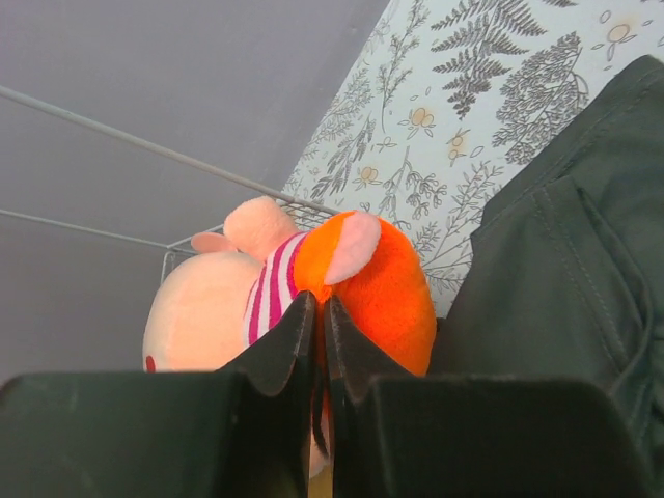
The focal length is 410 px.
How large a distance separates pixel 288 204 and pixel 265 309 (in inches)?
9.82

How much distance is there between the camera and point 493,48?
10.20 inches

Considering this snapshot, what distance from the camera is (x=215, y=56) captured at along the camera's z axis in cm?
33.4

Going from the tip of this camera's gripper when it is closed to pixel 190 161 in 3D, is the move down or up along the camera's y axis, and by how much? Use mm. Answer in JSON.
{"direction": "up", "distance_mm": 65}

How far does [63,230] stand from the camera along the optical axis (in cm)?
36.3

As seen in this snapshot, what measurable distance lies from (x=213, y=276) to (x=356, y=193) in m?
0.17

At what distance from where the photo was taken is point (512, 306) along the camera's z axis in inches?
7.77

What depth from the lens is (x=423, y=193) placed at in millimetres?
278

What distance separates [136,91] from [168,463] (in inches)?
14.09

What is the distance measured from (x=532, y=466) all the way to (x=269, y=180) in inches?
16.07

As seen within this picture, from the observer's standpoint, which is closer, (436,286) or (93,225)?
(436,286)

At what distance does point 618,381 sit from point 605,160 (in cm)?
10.4

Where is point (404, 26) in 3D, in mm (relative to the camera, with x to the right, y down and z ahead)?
(65, -183, 326)

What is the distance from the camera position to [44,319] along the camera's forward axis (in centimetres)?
40.2

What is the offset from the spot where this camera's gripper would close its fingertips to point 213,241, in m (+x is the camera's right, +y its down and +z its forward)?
(-0.058, -0.024, 0.070)

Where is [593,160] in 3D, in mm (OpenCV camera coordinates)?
(132, -45, 197)

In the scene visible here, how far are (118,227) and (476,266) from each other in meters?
0.33

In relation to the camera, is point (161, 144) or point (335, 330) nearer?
point (335, 330)

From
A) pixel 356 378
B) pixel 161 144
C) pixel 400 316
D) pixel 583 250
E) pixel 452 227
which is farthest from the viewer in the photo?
pixel 161 144

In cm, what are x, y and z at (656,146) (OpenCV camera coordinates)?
(14.8, -4.7, 17.8)

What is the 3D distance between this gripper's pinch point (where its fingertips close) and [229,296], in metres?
0.05

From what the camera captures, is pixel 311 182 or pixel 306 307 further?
pixel 311 182

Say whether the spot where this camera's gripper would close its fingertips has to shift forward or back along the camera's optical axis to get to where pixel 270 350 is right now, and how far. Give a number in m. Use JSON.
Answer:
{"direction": "back", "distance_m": 0.059}

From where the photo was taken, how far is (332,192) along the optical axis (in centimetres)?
35.1

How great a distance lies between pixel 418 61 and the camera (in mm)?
306

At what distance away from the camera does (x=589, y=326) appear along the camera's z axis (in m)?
0.18

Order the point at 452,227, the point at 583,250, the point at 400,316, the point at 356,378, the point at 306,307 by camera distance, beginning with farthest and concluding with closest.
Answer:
the point at 452,227 > the point at 583,250 > the point at 400,316 > the point at 306,307 > the point at 356,378
